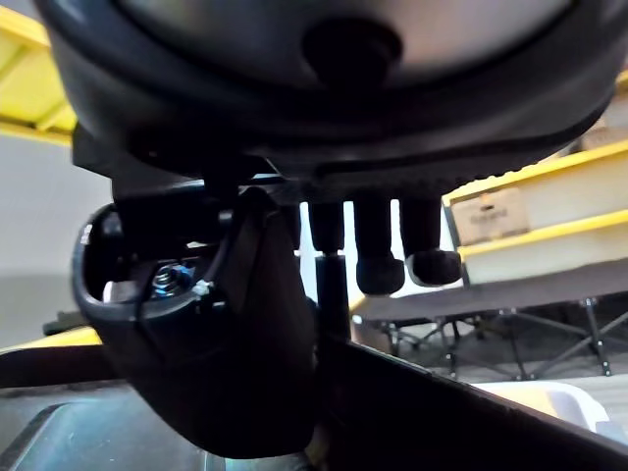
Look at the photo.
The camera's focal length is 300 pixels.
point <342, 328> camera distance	5 inches.
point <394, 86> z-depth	2 inches.
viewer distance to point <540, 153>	3 inches.
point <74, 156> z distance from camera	3 inches.
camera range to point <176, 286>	2 inches.
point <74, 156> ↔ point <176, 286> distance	2 inches.
